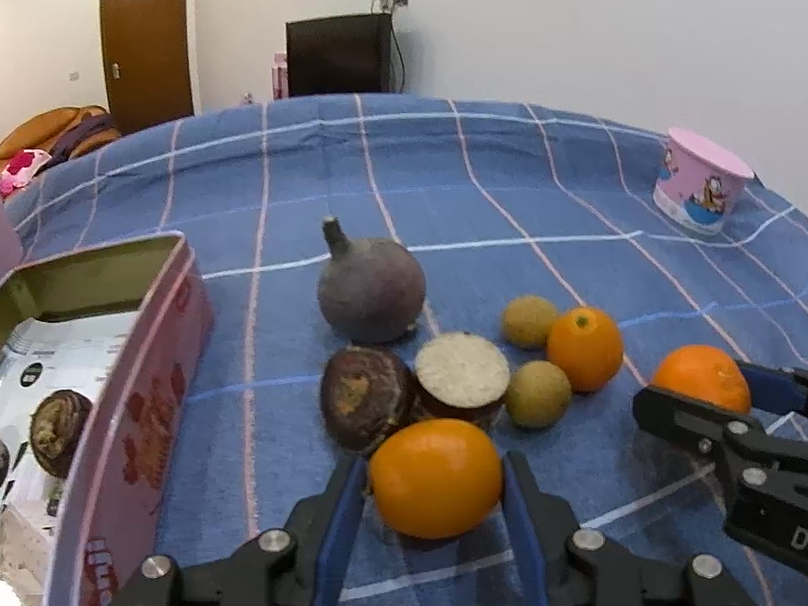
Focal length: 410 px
Which edge should a side-to-side scan start from, left or right, if the smaller orange at pixel (585, 345) is meant to come after the dark wrinkled fruit at pixel (367, 387)? -> left
Viewing this image upside down (turned, not mirrored), which side of the dark wrinkled fruit at pixel (367, 387) is the smaller orange at pixel (585, 345) on, right or left? -> left
